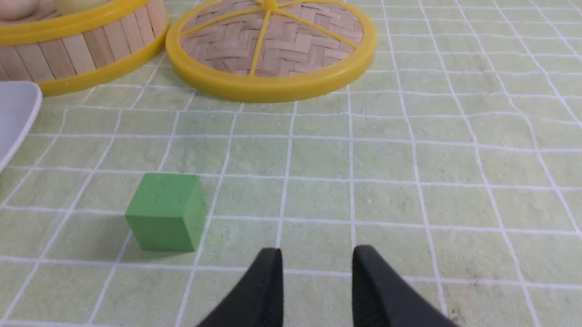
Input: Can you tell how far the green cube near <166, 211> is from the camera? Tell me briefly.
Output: 9.3 inches.
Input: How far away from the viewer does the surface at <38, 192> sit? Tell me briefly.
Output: It's about 11.6 inches away.
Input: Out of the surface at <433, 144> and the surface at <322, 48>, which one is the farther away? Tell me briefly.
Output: Looks like the surface at <322, 48>.
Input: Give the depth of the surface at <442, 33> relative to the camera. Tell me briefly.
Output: That's 18.5 inches.
